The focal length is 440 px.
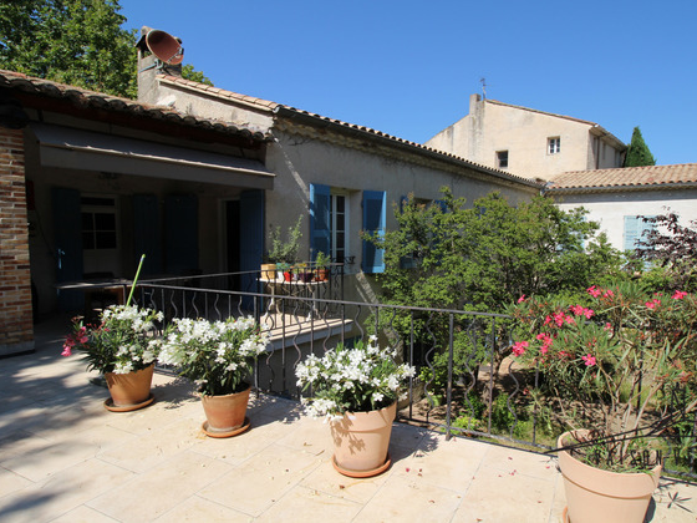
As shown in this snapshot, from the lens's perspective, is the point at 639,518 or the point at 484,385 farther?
the point at 484,385

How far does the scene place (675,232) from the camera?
763 centimetres

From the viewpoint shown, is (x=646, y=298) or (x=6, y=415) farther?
(x=6, y=415)

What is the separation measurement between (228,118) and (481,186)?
7.99 m

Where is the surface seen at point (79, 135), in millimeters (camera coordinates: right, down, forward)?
(-3256, -1539, 5650)

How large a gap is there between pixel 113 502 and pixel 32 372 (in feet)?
10.0

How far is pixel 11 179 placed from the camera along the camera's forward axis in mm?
5303

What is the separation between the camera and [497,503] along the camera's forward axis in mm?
2476

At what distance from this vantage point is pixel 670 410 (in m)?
2.69

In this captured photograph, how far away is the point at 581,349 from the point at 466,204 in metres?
10.2

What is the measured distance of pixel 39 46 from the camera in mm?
17546

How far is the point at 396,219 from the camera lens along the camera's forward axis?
9.59 metres

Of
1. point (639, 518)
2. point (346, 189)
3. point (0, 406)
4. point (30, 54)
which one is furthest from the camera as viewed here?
point (30, 54)

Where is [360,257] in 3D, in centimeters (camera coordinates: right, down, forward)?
(26, -9, 889)

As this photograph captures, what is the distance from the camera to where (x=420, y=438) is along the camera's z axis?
3.34 metres

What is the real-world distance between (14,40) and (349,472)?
71.3 ft

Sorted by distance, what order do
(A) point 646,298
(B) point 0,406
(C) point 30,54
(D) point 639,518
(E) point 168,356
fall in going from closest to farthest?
(D) point 639,518 < (A) point 646,298 < (E) point 168,356 < (B) point 0,406 < (C) point 30,54

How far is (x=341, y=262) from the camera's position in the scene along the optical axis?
8.74m

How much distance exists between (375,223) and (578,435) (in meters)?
6.74

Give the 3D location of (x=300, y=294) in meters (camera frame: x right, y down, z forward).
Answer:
(-0.79, 0.55, 7.51)

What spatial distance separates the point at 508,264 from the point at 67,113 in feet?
23.0

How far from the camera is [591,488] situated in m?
2.09

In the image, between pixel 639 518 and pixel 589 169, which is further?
pixel 589 169
